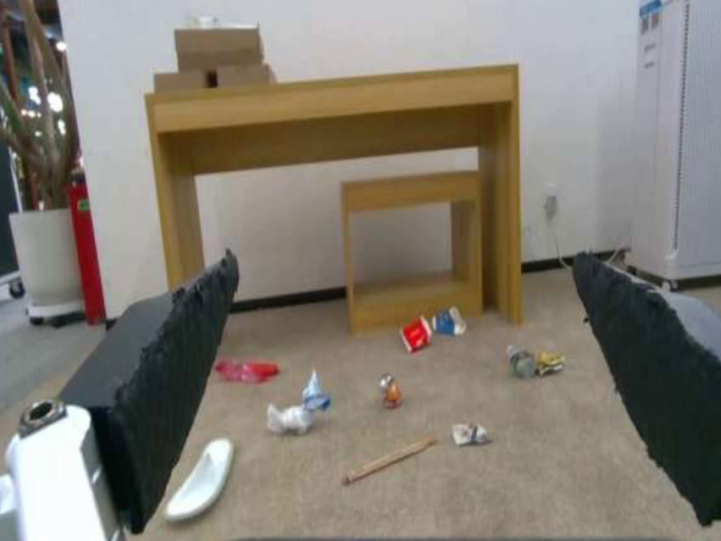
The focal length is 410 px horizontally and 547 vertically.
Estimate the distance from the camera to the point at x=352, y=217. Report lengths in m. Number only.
2.14
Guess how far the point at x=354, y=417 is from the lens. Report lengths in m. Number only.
1.16
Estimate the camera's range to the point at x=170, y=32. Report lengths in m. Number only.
1.96
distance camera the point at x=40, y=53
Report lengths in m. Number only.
2.14
